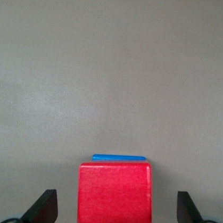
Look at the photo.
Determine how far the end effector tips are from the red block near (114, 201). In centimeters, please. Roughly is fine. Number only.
3
